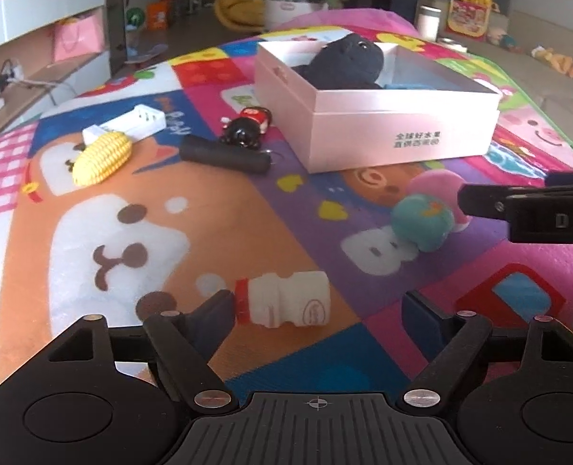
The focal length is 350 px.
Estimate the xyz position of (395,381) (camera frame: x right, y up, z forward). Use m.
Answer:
(0.047, -0.067, 0.144)

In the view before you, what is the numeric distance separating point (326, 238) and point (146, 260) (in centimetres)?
10.9

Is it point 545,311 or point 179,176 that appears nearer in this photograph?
point 545,311

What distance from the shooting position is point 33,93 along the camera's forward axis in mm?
1237

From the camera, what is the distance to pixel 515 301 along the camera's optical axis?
0.175 m

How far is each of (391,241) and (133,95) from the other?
1.186 feet

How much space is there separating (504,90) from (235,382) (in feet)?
2.106

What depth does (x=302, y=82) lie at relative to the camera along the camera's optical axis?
24.8 centimetres

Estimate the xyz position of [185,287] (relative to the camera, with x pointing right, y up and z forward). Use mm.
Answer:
(-54, -30, 184)

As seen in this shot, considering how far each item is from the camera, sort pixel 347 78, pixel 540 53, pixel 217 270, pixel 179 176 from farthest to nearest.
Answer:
pixel 540 53
pixel 347 78
pixel 179 176
pixel 217 270

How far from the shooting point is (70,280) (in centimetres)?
18.1

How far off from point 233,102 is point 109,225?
223 millimetres

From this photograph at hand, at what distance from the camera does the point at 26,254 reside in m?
0.193

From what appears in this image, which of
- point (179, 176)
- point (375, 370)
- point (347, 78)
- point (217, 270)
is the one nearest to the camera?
point (375, 370)

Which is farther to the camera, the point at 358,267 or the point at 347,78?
the point at 347,78

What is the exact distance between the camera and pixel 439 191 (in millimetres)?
206

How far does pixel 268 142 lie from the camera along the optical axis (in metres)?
0.307

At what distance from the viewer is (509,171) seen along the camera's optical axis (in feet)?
0.952

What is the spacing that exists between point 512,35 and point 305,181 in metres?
2.392

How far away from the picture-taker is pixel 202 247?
20.8 cm

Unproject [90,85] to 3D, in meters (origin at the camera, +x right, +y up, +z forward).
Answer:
(-1.175, 0.831, 1.728)

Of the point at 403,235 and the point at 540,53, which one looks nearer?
the point at 403,235

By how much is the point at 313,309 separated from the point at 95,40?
2311 millimetres
